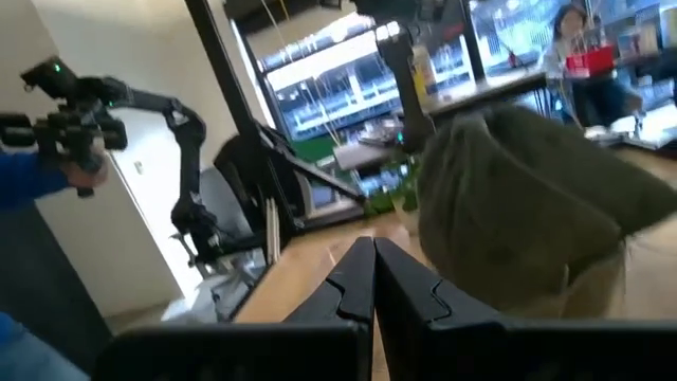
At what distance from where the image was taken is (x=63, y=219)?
3.082 m

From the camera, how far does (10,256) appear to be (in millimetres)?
1790

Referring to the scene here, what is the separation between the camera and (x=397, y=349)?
3.08 inches

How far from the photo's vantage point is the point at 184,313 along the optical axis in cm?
302.8

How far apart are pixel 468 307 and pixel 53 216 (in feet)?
13.209

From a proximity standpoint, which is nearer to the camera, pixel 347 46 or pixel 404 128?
pixel 404 128

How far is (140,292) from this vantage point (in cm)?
336.4

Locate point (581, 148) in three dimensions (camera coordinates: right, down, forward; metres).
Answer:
(0.153, -0.028, 0.221)

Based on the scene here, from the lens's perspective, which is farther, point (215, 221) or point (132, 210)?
point (132, 210)

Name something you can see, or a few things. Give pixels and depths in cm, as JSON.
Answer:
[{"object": "dark green hat", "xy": [529, 201], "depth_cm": 21.2}]

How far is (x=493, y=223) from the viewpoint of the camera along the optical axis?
223mm

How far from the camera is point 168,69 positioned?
349.0cm

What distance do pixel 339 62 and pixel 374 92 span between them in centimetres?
53.3

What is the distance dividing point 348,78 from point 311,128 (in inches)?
29.13

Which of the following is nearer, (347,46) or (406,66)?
(406,66)

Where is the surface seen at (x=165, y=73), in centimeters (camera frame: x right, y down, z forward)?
(-182.2, -120.1, 345.0)

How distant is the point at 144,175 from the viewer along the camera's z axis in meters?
3.126

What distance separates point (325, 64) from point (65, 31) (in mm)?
2303
